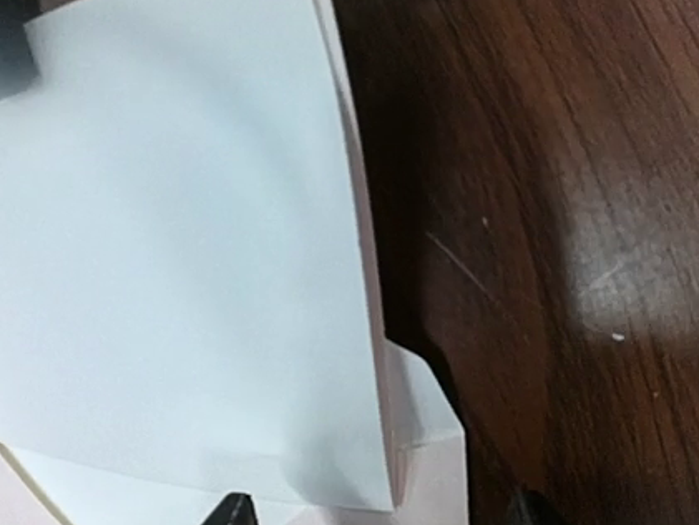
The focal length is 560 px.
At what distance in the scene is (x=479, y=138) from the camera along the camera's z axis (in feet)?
0.341

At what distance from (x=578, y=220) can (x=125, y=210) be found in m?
0.090

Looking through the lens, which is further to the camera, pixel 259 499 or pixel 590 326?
pixel 259 499

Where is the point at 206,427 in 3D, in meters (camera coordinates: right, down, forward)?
(-0.032, 0.037, 0.120)

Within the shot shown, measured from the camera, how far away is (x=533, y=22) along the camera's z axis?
0.100 meters

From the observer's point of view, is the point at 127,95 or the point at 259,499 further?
the point at 259,499

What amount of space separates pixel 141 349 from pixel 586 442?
9.6 cm

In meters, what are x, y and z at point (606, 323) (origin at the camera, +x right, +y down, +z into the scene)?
(0.048, 0.012, 0.097)

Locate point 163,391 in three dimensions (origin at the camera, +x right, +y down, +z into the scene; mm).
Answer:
(-42, 30, 122)

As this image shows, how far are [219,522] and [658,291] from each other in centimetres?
8.7

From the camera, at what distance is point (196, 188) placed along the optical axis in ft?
0.342

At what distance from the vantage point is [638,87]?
95 mm

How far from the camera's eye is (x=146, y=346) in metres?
0.121

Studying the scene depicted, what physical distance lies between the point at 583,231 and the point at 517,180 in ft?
0.052

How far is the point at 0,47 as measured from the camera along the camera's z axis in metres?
0.083

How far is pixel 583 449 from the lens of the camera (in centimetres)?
9.9

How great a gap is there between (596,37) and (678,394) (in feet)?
0.234

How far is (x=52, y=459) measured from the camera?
13.8cm

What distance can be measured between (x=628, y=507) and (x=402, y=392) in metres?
0.052

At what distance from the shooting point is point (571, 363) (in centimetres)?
9.9
